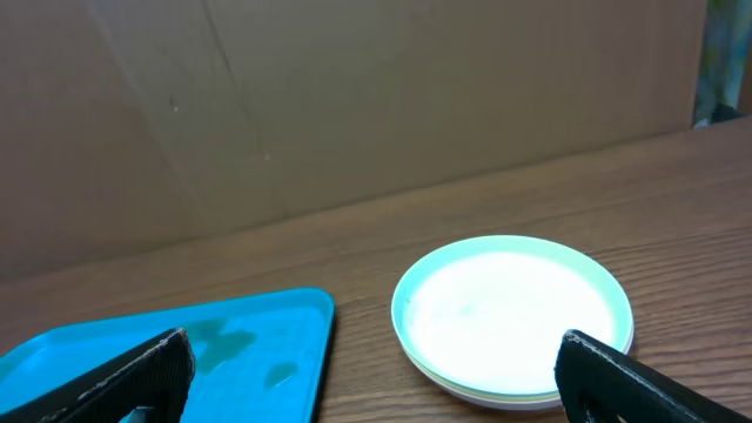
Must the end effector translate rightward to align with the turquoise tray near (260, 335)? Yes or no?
no
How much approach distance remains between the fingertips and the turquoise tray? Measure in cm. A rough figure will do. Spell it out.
twenty-three centimetres
